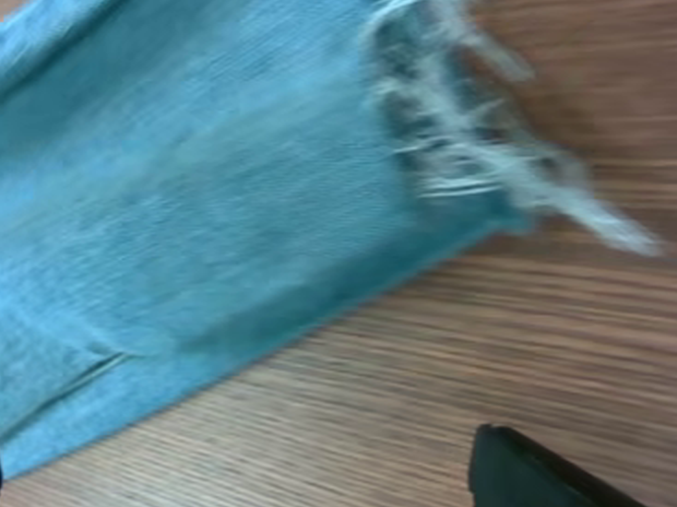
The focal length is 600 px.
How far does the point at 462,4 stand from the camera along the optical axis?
5.91 inches

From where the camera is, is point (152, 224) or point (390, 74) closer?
point (390, 74)

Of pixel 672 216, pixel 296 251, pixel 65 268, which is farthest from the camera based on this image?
pixel 65 268

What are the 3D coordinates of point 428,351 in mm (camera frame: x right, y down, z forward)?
(22, 24, 157)

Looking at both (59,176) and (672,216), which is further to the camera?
(59,176)

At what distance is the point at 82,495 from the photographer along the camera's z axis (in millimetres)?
199

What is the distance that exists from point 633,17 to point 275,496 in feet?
0.490

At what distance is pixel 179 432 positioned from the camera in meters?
0.184

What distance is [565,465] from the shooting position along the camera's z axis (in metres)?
0.084

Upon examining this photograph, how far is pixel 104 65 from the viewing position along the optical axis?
187 millimetres

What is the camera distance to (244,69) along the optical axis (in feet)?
0.560

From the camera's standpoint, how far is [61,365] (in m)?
0.198

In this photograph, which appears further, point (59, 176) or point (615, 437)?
point (59, 176)

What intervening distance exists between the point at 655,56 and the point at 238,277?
113 millimetres

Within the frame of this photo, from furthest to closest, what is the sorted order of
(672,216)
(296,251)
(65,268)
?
(65,268)
(296,251)
(672,216)

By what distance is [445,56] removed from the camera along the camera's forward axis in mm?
152

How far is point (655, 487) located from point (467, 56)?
104mm

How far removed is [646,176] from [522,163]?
0.024 m

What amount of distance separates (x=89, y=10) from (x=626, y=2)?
0.502ft

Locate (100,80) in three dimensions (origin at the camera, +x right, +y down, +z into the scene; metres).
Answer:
(-0.079, -0.058, 0.188)

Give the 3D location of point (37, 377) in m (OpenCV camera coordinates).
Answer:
(-0.108, 0.045, 0.203)

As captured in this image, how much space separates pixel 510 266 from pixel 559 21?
57 mm

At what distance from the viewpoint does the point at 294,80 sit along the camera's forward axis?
0.543ft
